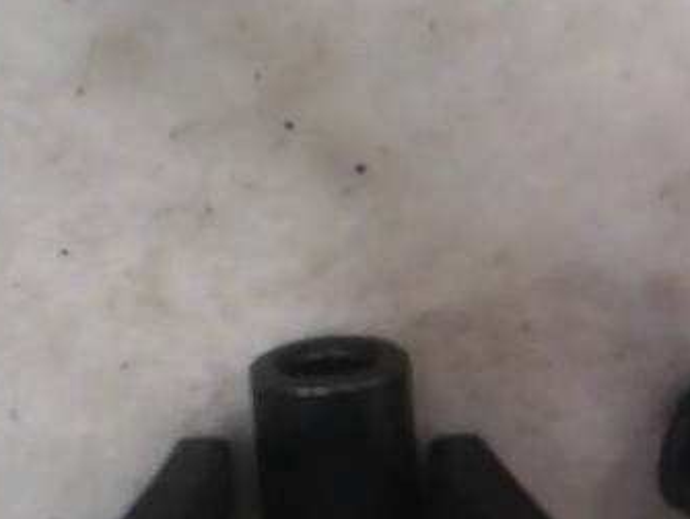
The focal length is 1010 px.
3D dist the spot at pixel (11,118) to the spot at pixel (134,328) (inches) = 1
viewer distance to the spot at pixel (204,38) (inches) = 4
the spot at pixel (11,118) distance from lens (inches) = 4
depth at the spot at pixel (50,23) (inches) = 4
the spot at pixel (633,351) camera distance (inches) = 5
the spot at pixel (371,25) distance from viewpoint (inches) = 4
